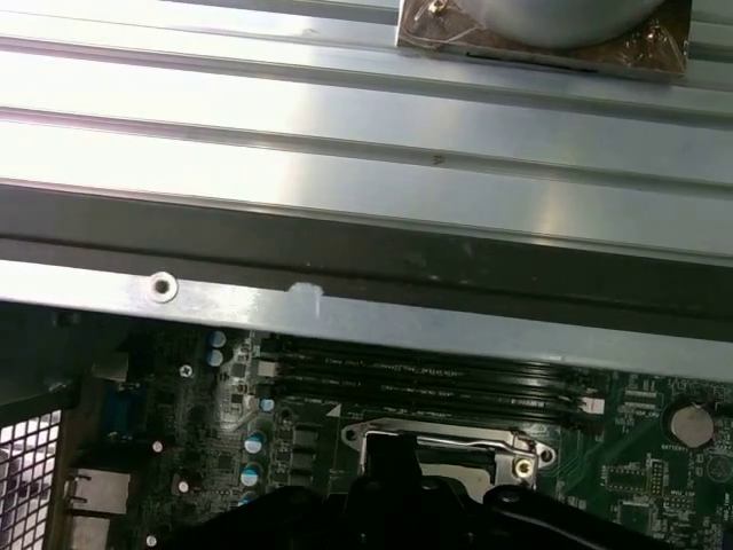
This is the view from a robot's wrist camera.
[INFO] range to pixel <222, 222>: 7.2 centimeters
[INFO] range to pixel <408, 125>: 25.1 centimeters
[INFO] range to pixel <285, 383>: 21.5 centimeters
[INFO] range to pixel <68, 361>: 14.5 centimeters
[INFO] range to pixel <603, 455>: 21.7 centimeters
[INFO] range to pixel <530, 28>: 23.6 centimeters
